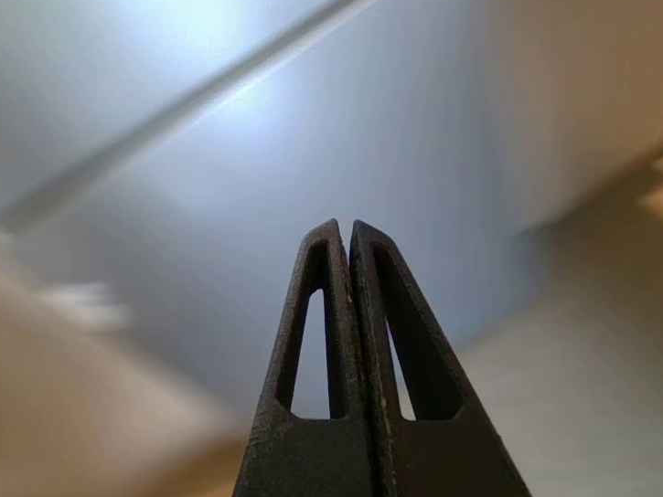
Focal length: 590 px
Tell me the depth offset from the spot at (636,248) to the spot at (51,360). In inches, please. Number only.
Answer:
-14.6
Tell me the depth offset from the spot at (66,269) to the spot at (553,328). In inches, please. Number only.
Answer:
20.5
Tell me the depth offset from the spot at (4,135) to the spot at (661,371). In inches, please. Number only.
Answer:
19.9
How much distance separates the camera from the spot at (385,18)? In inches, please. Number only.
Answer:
24.5
